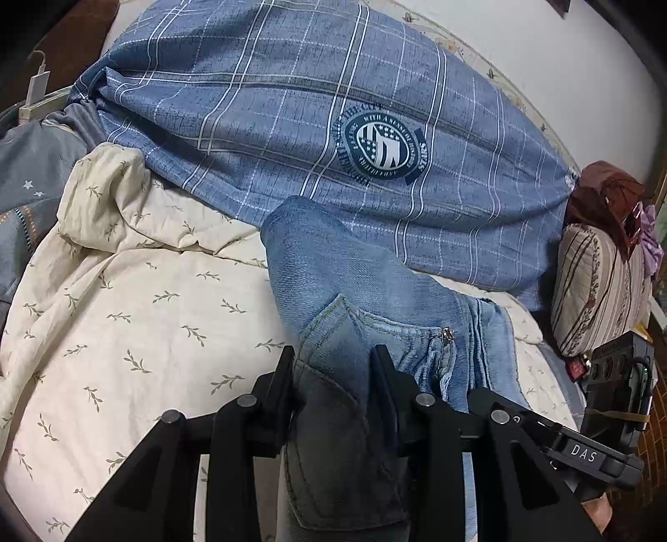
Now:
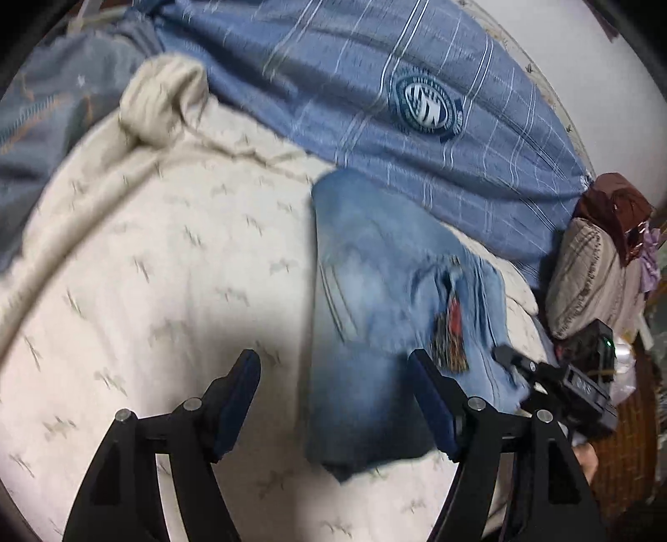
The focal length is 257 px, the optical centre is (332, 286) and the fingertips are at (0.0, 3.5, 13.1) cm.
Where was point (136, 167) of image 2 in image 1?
[81, 283]
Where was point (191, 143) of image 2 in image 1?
[133, 244]
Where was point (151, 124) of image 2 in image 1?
[88, 232]
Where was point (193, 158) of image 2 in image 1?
[137, 260]
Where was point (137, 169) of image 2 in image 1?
[82, 285]
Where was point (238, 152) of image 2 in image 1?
[181, 245]
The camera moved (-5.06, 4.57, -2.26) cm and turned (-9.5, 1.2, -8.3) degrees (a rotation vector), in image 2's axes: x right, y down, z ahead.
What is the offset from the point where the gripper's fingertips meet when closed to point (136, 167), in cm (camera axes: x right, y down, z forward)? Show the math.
In image 1: (81, 283)
Lens distortion: too large to triangulate
Depth ~ 15.8 cm
Right of the camera ~ -17.2 cm
Down from the camera ~ -10.5 cm
Offset = (right, down, depth) - fingertips = (-17.2, -10.5, 15.8) - (0.0, 3.5, 13.1) = (-17.2, -14.0, 2.7) cm
If I closed now, would that point be between the fingertips? no
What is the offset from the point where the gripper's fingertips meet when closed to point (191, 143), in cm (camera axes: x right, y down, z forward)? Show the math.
In image 1: (133, 244)
Lens distortion: too large to triangulate
Depth ~ 21.4 cm
Right of the camera ~ -15.2 cm
Down from the camera ~ -15.4 cm
Offset = (right, down, depth) - fingertips = (-15.2, -15.4, 21.4) - (0.0, 3.5, 13.1) = (-15.2, -18.9, 8.3) cm
If I closed now, would that point be between the fingertips? no
